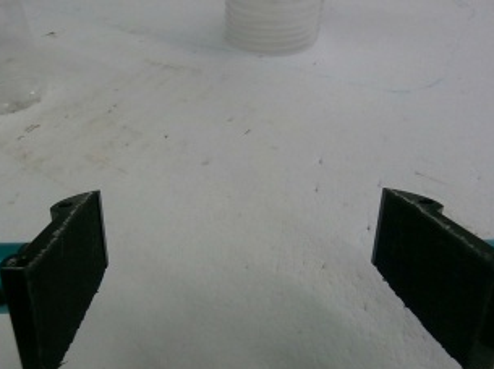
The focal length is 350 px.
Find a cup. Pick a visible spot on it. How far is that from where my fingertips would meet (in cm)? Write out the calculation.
Where the fingertips would meet: at (230, 214), depth: about 11.2 cm
Cup: at (272, 26), depth: about 23.7 cm
Forward = object depth - fingertip depth = 23.7 - 11.2 = 12.5 cm
Right of the fingertips: about 3.9 cm
Down from the fingertips: about -12.0 cm
Straight-line distance = sqrt(forward^2 + right^2 + down^2) = sqrt(12.5^2 + 3.9^2 + (-12.0)^2) = 17.8 cm
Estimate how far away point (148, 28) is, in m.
0.299
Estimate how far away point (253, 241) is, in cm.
14.2
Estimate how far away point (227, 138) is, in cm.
18.8
